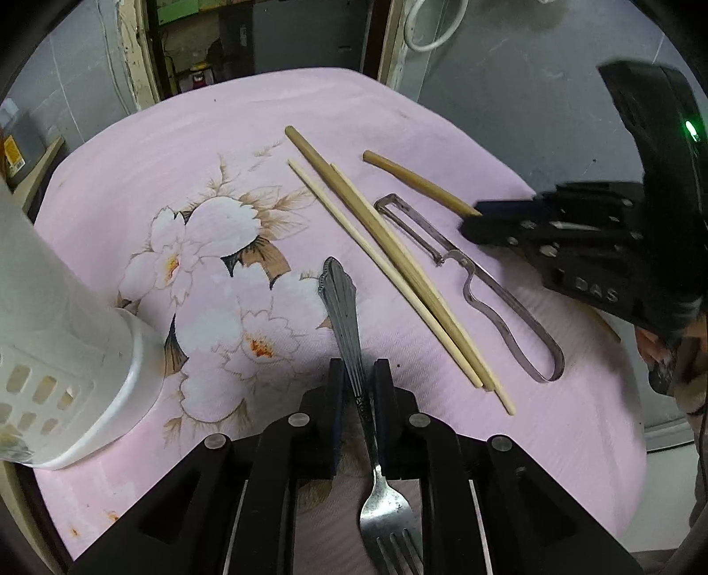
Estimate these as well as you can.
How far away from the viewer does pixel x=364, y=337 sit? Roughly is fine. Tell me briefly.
It's about 128 mm away.
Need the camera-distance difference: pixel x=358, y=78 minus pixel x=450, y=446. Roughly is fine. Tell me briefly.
by 207 mm
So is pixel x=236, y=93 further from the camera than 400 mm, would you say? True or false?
False.
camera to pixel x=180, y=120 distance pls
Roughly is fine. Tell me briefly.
About 191 mm.
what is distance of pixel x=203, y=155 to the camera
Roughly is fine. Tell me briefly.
Roughly 169 mm.
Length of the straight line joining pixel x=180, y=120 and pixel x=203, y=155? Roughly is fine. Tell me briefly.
Just about 94 mm.
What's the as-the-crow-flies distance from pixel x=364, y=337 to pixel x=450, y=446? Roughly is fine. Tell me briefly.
approx 70 mm
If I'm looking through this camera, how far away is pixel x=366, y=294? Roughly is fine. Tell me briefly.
Close to 138 mm.
